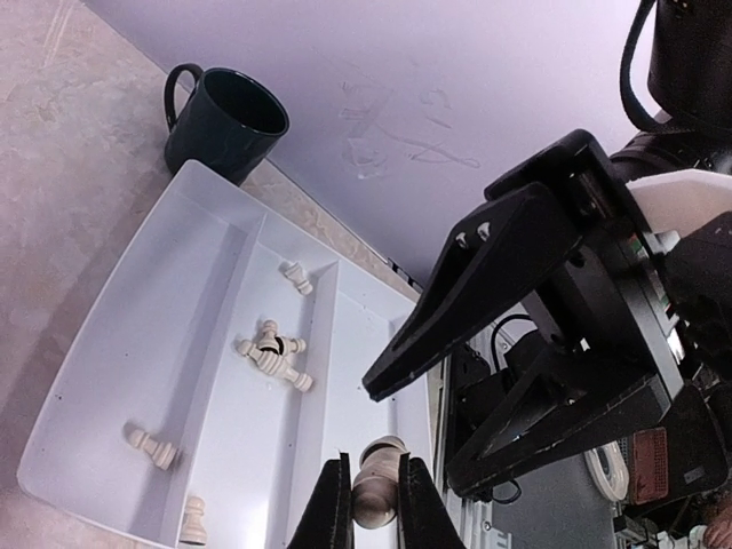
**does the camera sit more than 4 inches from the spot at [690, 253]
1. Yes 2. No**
2

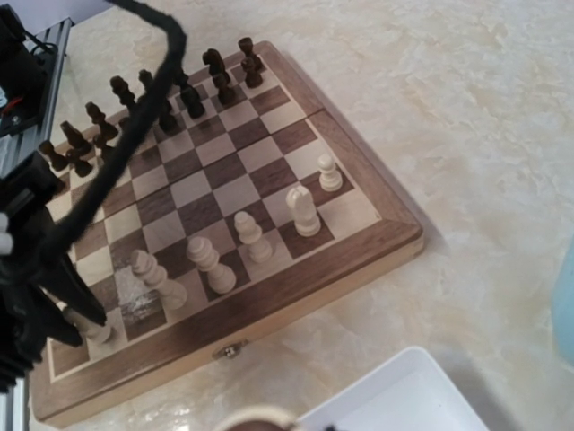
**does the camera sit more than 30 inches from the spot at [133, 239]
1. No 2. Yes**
1

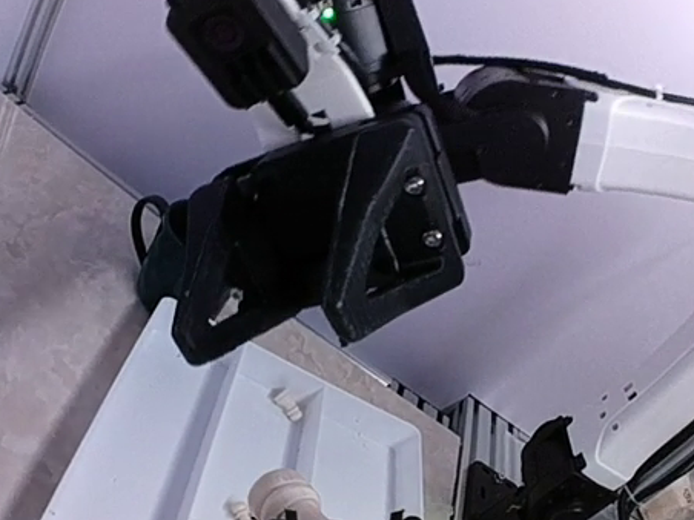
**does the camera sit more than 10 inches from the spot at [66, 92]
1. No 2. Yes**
2

